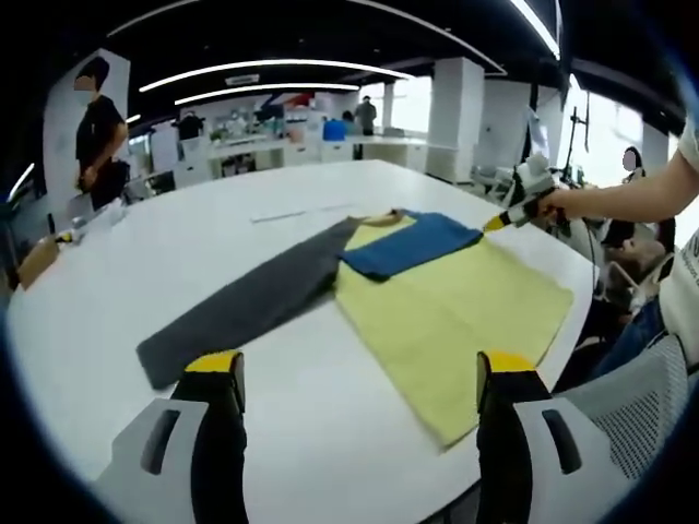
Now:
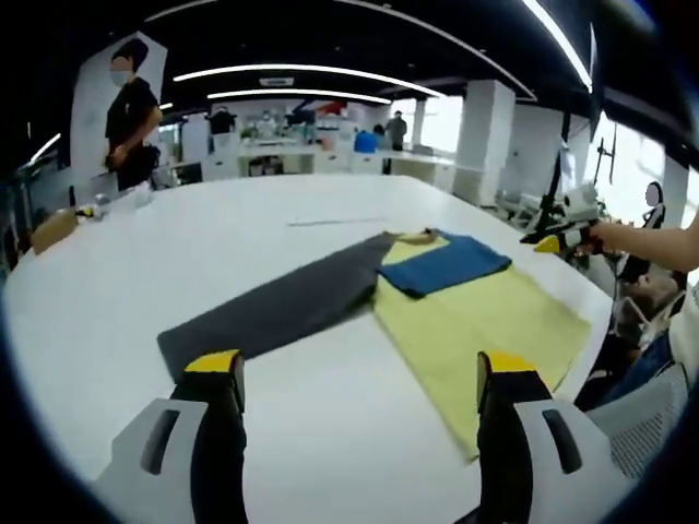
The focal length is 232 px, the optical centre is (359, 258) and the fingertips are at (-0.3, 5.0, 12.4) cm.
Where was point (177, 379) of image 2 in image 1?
[159, 385]
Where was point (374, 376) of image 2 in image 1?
[336, 364]
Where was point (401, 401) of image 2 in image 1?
[368, 390]
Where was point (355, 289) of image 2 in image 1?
[316, 278]
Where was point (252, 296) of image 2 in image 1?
[218, 297]
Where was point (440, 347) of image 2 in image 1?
[405, 329]
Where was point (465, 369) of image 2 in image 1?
[433, 350]
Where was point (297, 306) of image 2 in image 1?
[260, 301]
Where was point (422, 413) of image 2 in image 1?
[389, 401]
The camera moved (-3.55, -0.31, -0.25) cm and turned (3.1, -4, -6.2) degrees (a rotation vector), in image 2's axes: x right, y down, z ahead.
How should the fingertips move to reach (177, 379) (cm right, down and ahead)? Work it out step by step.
In image 1: (159, 385)
Lens distortion: too large to triangulate
Estimated depth ~ 16.3 cm
Right of the camera ~ -19.3 cm
Down from the camera ~ 12.9 cm
From the fingertips = (right, down, depth) - fingertips = (-19.3, 12.9, 16.3) - (-0.3, 5.0, 12.4) = (-19.0, 7.9, 3.9) cm
Between the fingers? no
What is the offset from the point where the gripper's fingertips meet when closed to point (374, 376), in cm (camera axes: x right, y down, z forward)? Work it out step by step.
In image 1: (336, 364)
Lens distortion: too large to triangulate
Estimated depth ~ 21.5 cm
Right of the camera ~ 1.5 cm
Down from the camera ~ 12.0 cm
From the fingertips = (right, down, depth) - fingertips = (1.5, 12.0, 21.5) - (-0.3, 5.0, 12.4) = (1.8, 7.0, 9.1) cm
Between the fingers? no
